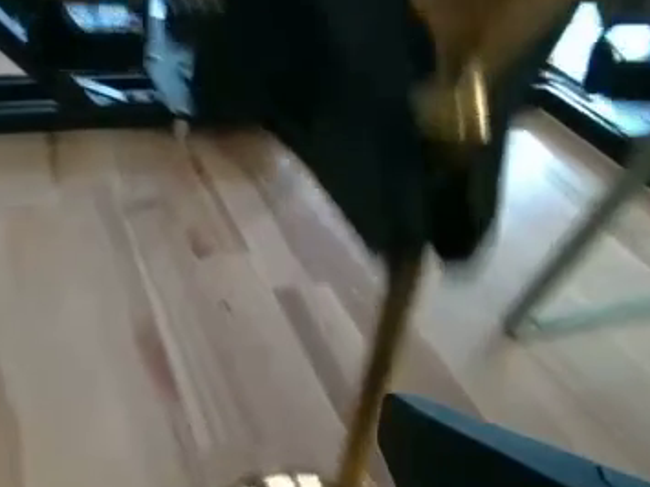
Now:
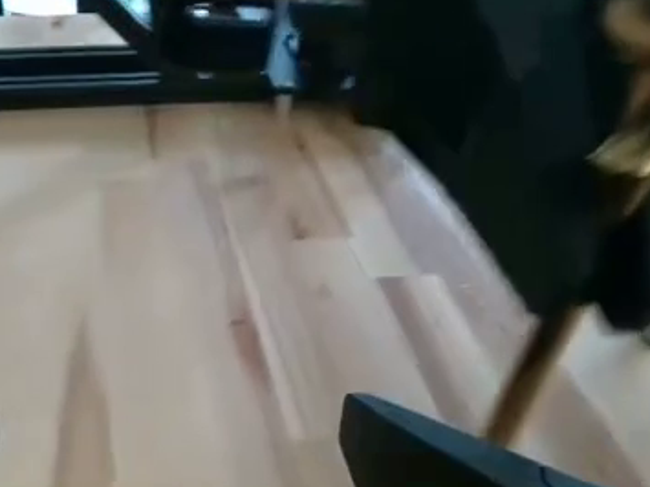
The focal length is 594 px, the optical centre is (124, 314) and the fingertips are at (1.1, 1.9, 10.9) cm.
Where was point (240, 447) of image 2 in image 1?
[152, 460]
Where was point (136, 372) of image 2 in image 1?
[47, 394]
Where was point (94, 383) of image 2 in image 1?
[6, 407]
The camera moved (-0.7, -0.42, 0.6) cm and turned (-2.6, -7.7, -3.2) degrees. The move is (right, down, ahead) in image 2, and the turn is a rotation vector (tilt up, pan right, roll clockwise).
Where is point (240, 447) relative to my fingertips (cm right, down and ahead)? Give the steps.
Match in image 1: (152, 460)
Lens distortion: small
Corrected for the turn = (152, 460) rotated by (2.6, 7.7, 3.2) degrees = (225, 437)
Parallax in x = 225 - 240 = -15 px
Pixels from centre = 225 - 124 = 101 px
Depth = (focal length * move right - pixels from centre * move ahead) / parallax = (594 * (-0.7) - 101 * 0.6) / (-15) = (-415.8 - 60.6) / (-15) = -476.4 / (-15) = 31.8 cm
Right of the camera = (x - centre x) * depth / focal length = (240 - 124) * 31.8 / 594 = 6.2 cm
Down from the camera = (y - centre y) * depth / focal length = (447 - 314) * 31.8 / 594 = 7.1 cm
From the fingertips = (right, down, depth) - fingertips = (6.2, 7.1, 31.8) - (1.1, 1.9, 10.9) = (5.1, 5.2, 20.9) cm
If I closed now, would that point be between the fingertips? no
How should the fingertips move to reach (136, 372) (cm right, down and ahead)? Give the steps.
Match in image 1: (47, 394)
Lens distortion: small
Corrected for the turn = (47, 394) rotated by (2.6, 7.7, 3.2) degrees = (124, 364)
Parallax in x = 124 - 136 = -12 px
Pixels from centre = 124 - 124 = 0 px
Depth = (focal length * move right - pixels from centre * move ahead) / parallax = (594 * (-0.7) - 0 * 0.6) / (-12) = (-415.8 - 0) / (-12) = -415.8 / (-12) = 34.6 cm
Right of the camera = (x - centre x) * depth / focal length = (136 - 124) * 34.6 / 594 = 0.7 cm
Down from the camera = (y - centre y) * depth / focal length = (372 - 314) * 34.6 / 594 = 3.4 cm
From the fingertips = (right, down, depth) - fingertips = (0.7, 3.4, 34.6) - (1.1, 1.9, 10.9) = (-0.4, 1.5, 23.7) cm
If I closed now, would that point be between the fingertips? no
